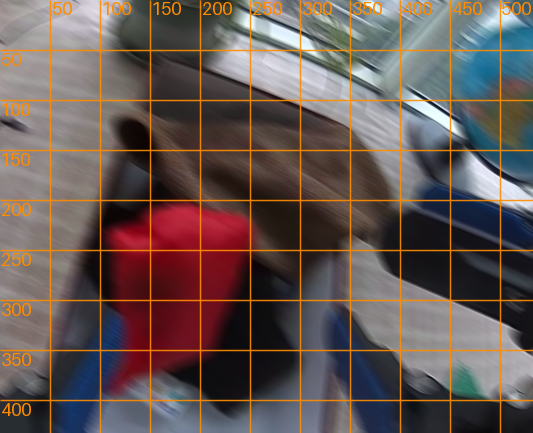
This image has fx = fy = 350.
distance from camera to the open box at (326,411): 0.21 m
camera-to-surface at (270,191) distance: 0.27 m
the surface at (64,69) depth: 0.33 m
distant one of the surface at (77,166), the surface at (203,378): the surface at (77,166)
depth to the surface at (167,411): 0.22 m
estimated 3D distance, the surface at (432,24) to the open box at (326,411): 0.55 m
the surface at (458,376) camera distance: 0.39 m
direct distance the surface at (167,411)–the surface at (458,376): 0.39 m
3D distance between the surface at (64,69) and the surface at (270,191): 0.29 m
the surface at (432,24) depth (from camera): 0.45 m
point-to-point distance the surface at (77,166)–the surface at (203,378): 0.23 m
